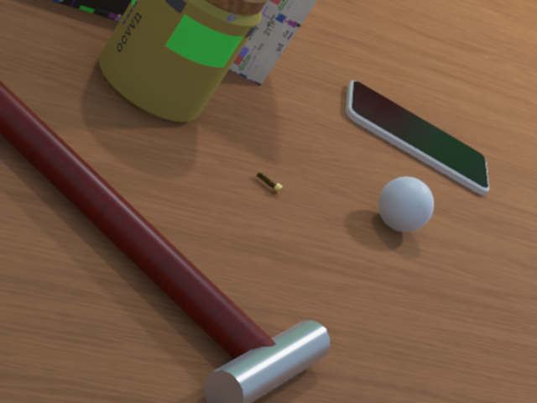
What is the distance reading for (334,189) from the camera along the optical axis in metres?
1.17

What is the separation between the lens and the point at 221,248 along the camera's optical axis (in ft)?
3.32

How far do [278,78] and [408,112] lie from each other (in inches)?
5.50

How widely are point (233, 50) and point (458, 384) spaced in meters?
0.28

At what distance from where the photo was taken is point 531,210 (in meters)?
1.35

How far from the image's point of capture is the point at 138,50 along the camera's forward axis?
1.08 meters

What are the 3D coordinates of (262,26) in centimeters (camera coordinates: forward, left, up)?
(121.6, 0.5, 14.1)

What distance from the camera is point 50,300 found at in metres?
0.87

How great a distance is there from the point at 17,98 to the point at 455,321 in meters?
0.36

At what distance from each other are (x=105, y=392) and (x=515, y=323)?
43.5 centimetres

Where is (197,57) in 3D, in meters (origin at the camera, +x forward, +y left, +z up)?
(1.071, 0.050, 0.102)

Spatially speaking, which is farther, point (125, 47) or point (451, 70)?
point (451, 70)

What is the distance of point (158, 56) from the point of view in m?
1.07

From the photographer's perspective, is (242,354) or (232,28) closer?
(242,354)

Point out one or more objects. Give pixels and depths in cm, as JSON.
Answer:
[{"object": "phone", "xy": [416, 137], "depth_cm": 131.7}, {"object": "ball", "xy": [405, 204], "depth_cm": 114.6}]

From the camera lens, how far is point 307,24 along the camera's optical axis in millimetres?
1405

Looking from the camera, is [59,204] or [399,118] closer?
[59,204]

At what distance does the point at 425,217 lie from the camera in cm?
115.5
